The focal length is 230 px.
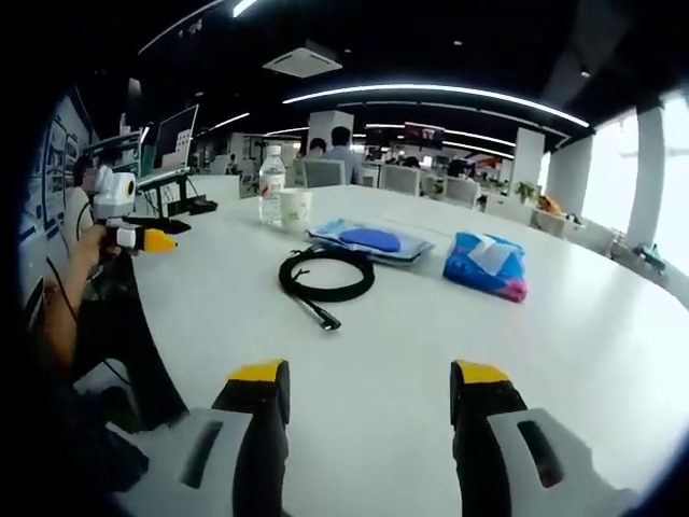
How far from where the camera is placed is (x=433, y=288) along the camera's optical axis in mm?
304

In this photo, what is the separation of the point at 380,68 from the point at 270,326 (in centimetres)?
514.4

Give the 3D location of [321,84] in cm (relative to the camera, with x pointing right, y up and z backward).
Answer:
(-87.5, 403.7, -391.5)

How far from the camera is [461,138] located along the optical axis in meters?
5.031

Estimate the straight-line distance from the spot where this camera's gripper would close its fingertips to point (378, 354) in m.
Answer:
0.068

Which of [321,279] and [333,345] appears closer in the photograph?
[333,345]

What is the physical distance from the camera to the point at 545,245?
2.052 ft

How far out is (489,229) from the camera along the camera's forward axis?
0.670 metres

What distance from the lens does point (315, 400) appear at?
0.468 ft

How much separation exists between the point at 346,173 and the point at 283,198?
1682 mm

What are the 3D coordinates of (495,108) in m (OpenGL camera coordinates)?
(3.201, 3.684, -3.745)

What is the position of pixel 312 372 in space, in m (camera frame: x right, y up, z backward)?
(-0.038, -0.087, -0.166)

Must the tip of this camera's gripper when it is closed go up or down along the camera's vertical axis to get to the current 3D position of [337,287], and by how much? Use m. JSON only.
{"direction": "up", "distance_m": 0.026}

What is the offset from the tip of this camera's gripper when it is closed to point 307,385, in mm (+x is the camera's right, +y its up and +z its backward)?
(-52, -37, -26)

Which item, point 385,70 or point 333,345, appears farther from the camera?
point 385,70

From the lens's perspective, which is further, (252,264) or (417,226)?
(417,226)

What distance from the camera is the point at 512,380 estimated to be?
0.514ft

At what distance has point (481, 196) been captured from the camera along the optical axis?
277.9cm

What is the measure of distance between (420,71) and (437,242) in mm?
4631

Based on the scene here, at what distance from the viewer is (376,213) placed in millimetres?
666

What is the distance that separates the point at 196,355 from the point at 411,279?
0.282 m

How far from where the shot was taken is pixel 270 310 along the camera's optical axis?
0.752ft

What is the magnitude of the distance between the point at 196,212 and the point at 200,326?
0.564 m

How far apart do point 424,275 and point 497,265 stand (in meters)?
0.113

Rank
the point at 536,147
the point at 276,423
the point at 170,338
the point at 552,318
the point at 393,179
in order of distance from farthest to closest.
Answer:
the point at 536,147 → the point at 393,179 → the point at 552,318 → the point at 170,338 → the point at 276,423

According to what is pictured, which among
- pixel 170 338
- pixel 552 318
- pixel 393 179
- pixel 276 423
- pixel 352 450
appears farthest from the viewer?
pixel 393 179

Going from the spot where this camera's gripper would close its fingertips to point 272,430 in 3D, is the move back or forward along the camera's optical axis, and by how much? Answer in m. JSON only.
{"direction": "back", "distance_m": 0.064}
